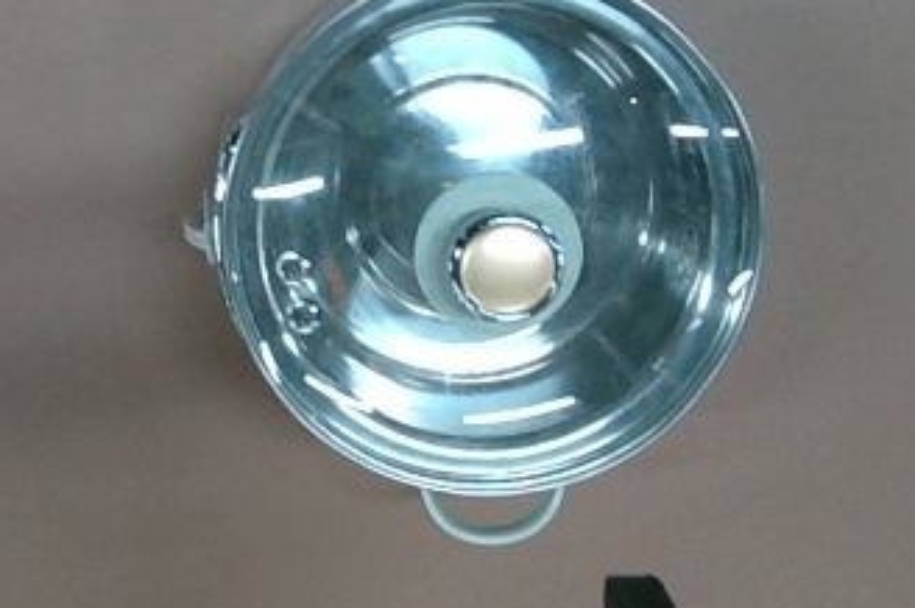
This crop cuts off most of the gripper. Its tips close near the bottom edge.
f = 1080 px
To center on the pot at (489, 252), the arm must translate right.
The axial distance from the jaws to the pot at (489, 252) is 32.6 cm.
